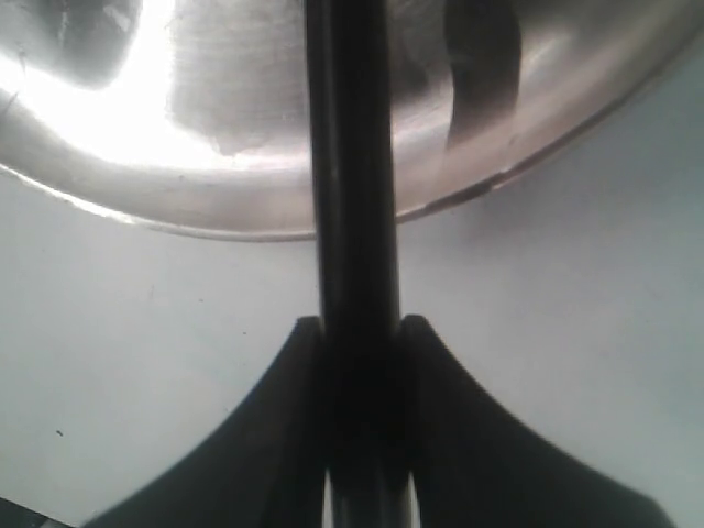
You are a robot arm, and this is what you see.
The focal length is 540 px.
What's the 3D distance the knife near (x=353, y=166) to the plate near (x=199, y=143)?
About 6.8 centimetres.
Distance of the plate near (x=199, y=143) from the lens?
About 15.1 centimetres.
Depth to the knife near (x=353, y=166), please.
About 9.9 centimetres.
